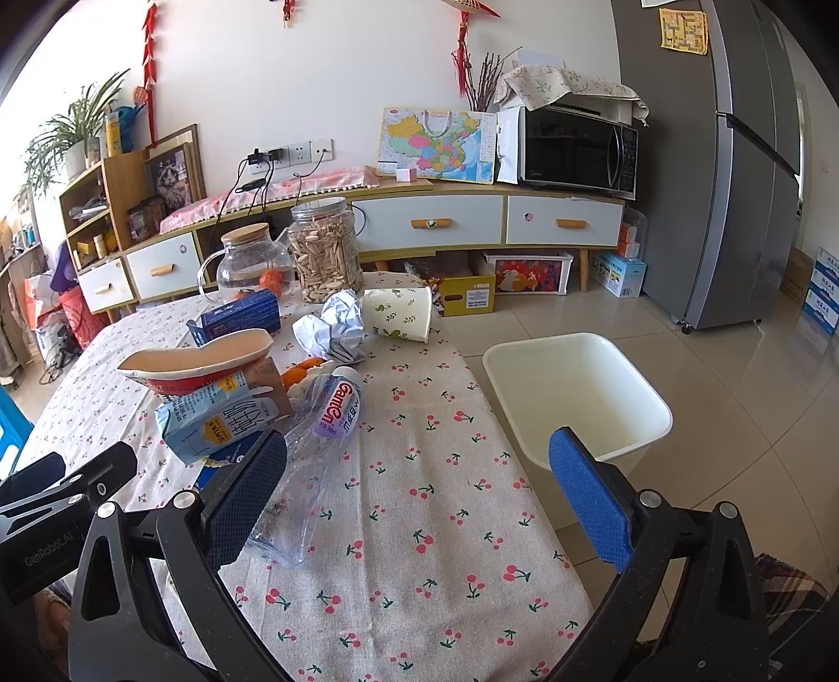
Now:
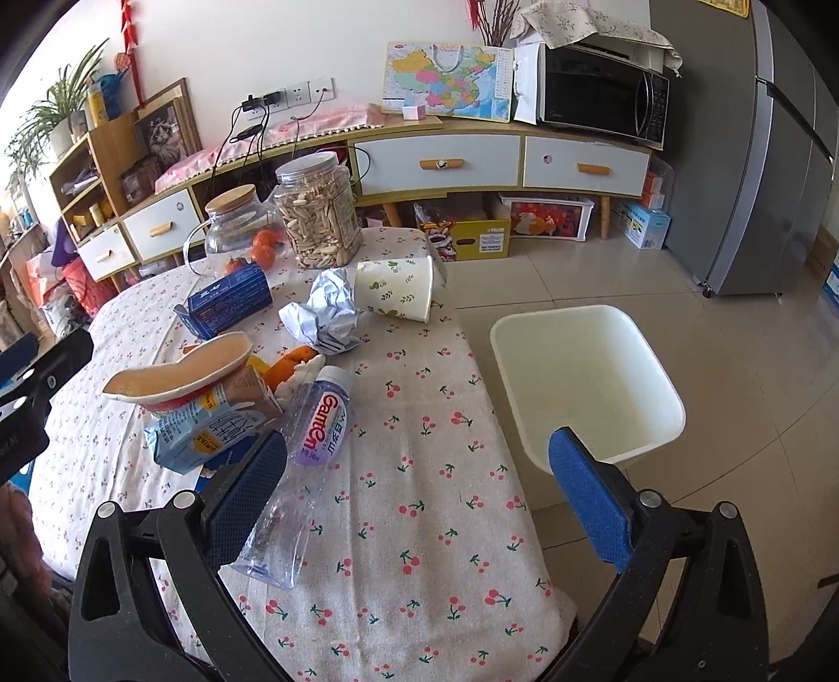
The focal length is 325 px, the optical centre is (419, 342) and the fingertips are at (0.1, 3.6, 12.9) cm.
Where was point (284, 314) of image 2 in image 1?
[298, 326]
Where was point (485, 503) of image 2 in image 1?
[492, 485]
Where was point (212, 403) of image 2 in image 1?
[231, 385]
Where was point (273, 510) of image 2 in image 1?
[281, 496]
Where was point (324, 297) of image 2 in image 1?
[335, 315]
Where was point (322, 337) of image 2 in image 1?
[333, 346]
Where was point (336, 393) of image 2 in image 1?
[351, 383]
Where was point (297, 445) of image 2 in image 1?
[312, 425]
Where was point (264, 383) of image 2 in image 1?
[280, 377]
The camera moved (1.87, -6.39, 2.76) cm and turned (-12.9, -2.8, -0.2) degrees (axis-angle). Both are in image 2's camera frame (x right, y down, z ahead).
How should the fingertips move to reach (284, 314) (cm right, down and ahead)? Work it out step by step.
Same point in image 1: (298, 326)
Lens distortion: small
Without the rotation = (298, 326) rotated by (12.9, 2.8, 0.2) degrees = (312, 251)
Shift in y = 251 - 314 = -63 px
Pixels from centre = 251 - 342 = -91 px
Depth = (focal length · move down - pixels from centre · move ahead) / shift = (325 · (-6.39) - (-91) · 2.76) / (-63) = (-2076.75 - (-251.16)) / (-63) = -1825.59 / (-63) = 29.0 cm
Right of the camera ≈ -12.9 cm
Down from the camera ≈ -2.7 cm
From the fingertips = (right, down, depth) - fingertips = (-12.9, -2.7, 29.0) - (0.1, 3.6, 12.9) = (-13.0, -6.3, 16.1) cm
If I closed now, would that point be between the fingertips? no
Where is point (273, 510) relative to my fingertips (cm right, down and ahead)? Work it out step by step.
Same point in image 1: (281, 496)
Lens distortion: too large to triangulate
Depth by eye ≈ 21.6 cm
Right of the camera ≈ -11.7 cm
Down from the camera ≈ 13.5 cm
From the fingertips = (right, down, depth) - fingertips = (-11.7, 13.5, 21.6) - (0.1, 3.6, 12.9) = (-11.8, 9.9, 8.7) cm
If I closed now, would that point be between the fingertips? no
